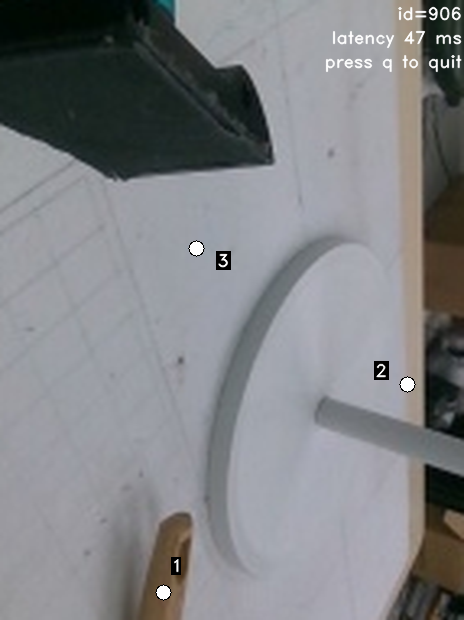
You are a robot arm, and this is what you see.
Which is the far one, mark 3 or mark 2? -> mark 2
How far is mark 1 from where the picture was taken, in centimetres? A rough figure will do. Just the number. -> 30
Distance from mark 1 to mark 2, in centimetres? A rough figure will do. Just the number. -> 37
